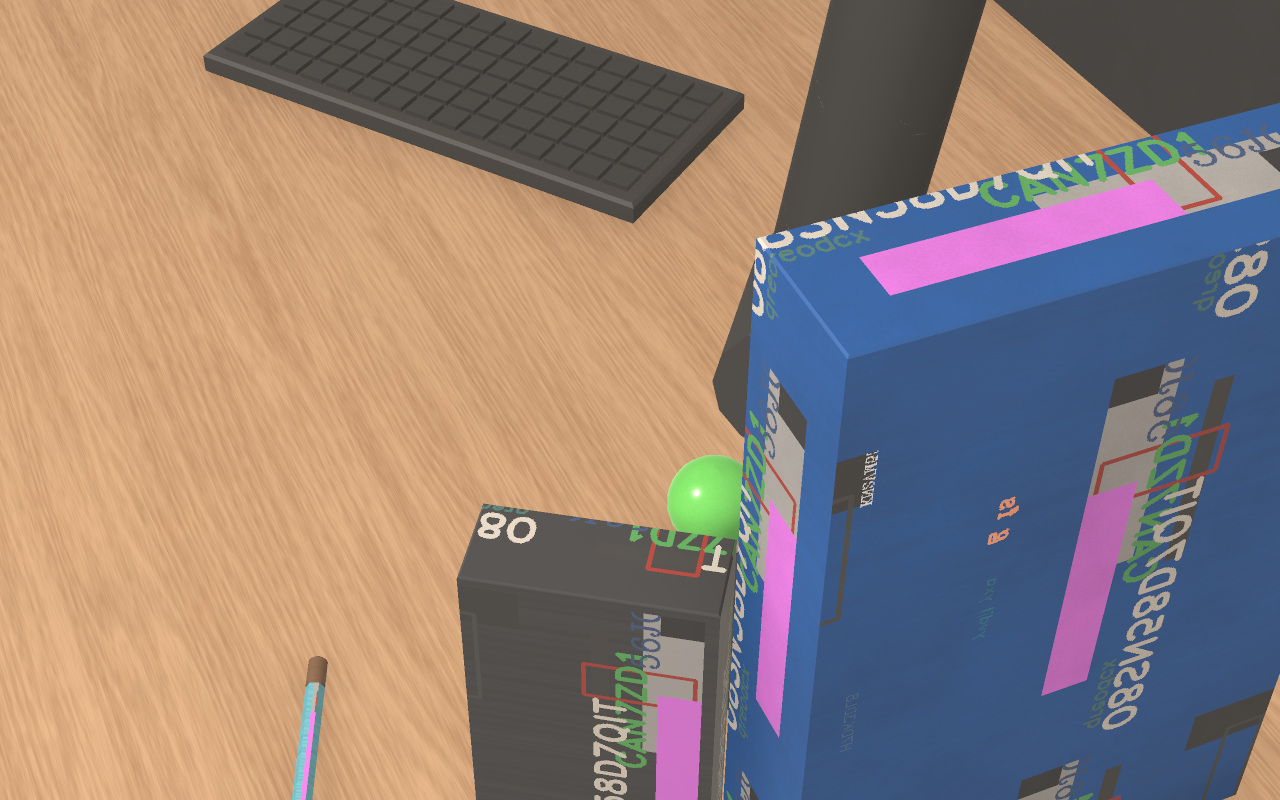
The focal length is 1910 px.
Q1. Estimate the distance between the camera and the ball at 707,497. Tell me briefly.
A1. Its depth is about 84.5 centimeters.

Q2. How much more distant than the point at 625,756 is the point at 300,54? Tell me briefly.
A2. Estimated 47.9 centimeters.

Q3. Along the viewing direction, how far away is the keyboard at 487,94? Tell me briefly.
A3. 111.8 centimeters from the camera.

Q4. What's the straight distance from the point at 278,467 over to the keyboard at 487,94? Tell me briefly.
A4. Roughly 30.7 centimeters in a straight line.

Q5. What distance is there between the ball at 707,497 and the point at 877,147? Tell me briefly.
A5. I get 26.8 centimeters.

Q6. which one closer to camera, the point at 414,85 or the point at 877,147? Tell me briefly.
A6. The closer one is the point at 877,147.

Q7. What depth would a depth sensor at the camera report for the point at 278,467? Tell me briefly.
A7. 91.1 centimeters from the camera.

